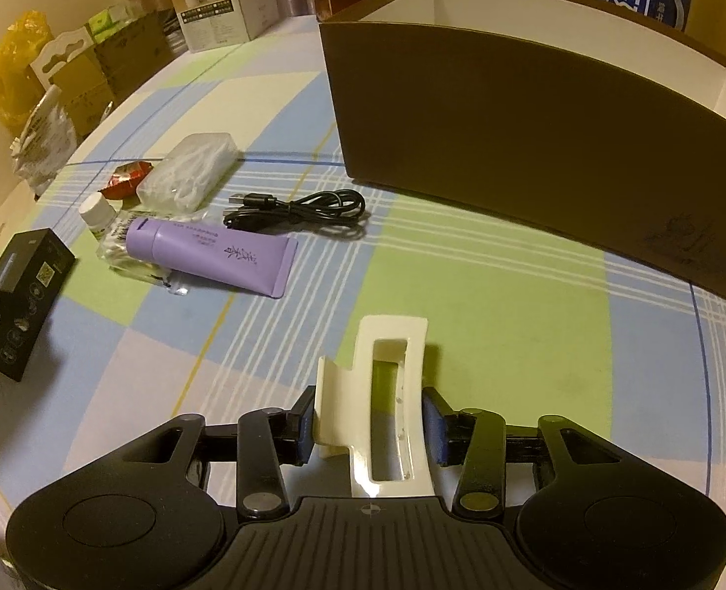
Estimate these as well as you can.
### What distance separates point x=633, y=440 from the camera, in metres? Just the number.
0.140

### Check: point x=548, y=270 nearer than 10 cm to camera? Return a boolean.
false

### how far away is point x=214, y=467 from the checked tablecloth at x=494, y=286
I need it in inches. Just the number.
7.0

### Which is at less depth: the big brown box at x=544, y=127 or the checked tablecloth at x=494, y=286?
big brown box

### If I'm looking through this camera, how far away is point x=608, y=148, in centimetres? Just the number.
15.0

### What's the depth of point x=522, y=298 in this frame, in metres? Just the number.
0.194

